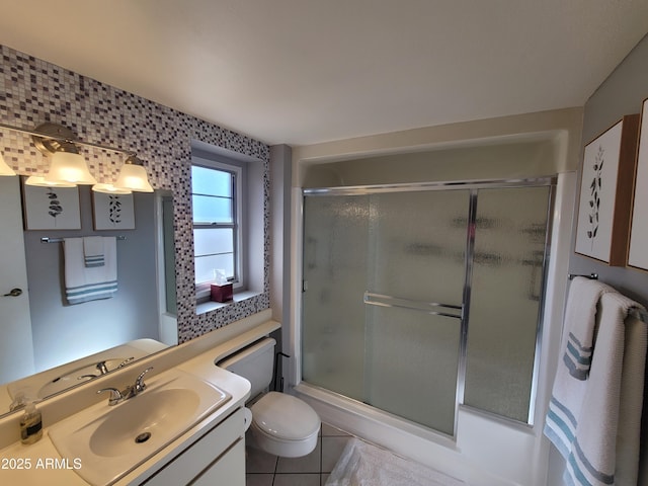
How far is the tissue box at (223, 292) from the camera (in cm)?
192.1
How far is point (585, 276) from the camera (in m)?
1.109
